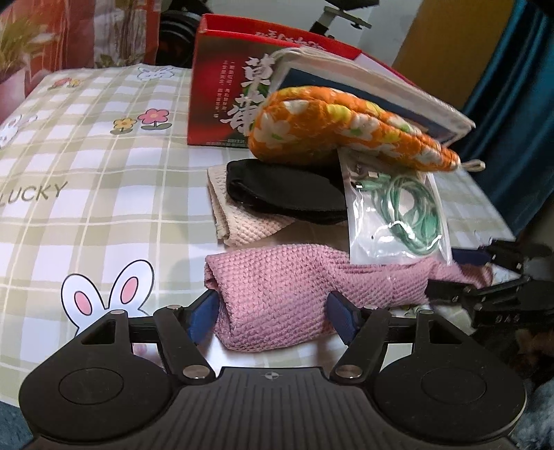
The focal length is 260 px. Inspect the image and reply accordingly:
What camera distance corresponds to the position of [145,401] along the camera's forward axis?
0.04 metres

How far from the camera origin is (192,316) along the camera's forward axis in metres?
0.10

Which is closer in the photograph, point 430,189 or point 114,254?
point 114,254

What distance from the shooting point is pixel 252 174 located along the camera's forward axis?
18.2 cm

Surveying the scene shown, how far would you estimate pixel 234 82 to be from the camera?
21.5 cm

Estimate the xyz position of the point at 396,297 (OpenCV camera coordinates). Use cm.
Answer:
(9.6, 4.9, 18.1)

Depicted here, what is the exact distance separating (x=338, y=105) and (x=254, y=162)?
0.08 m

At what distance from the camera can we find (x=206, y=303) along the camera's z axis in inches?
4.79

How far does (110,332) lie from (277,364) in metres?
0.11

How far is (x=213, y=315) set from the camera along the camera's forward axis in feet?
0.43

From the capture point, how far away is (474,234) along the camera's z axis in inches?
12.39

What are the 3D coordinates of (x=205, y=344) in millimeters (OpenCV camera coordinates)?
(-42, 68, 146)

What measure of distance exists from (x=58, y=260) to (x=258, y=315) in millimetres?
158

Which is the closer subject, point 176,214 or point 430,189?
point 176,214

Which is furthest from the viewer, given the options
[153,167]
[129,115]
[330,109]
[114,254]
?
[129,115]

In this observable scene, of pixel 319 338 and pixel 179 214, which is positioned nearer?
pixel 319 338

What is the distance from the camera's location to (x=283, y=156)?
0.593ft

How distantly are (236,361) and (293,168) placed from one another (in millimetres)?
145

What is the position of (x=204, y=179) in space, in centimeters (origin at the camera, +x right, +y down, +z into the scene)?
(-6.5, -5.2, 23.4)

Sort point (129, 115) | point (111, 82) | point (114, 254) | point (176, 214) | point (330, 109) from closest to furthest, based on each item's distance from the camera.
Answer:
point (330, 109), point (114, 254), point (176, 214), point (129, 115), point (111, 82)

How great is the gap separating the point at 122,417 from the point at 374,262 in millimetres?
184

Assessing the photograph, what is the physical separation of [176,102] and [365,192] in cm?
28.8

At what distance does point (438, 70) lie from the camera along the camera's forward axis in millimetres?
590
